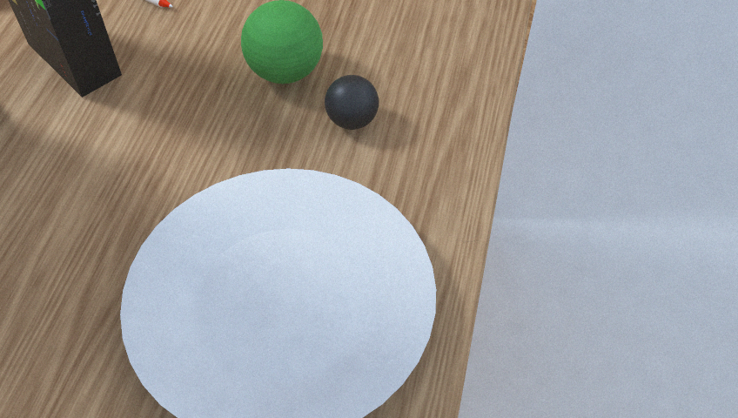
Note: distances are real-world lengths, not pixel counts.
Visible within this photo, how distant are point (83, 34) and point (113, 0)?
125 mm

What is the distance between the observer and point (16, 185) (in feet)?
1.93

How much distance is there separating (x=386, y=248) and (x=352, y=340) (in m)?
0.07

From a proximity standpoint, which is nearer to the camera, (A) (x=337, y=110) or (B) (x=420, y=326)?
(B) (x=420, y=326)

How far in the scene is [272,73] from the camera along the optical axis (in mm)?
618

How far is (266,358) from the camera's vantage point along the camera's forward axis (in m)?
0.50

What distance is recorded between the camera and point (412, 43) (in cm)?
68.4

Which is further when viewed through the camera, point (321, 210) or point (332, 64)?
point (332, 64)

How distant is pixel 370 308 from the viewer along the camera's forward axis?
1.711ft

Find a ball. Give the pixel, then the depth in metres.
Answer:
(281, 42), 0.602 metres

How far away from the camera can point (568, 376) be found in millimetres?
1153

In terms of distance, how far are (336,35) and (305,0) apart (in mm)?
56

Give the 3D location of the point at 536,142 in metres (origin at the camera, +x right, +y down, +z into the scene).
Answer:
(0.308, -0.122, 1.425)

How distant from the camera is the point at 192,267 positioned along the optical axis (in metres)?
0.54

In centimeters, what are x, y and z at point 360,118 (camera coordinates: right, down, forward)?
(-0.6, -6.9, 59.7)

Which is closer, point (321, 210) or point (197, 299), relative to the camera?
point (197, 299)

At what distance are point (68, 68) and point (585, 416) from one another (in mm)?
848

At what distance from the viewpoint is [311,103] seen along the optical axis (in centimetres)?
64.0
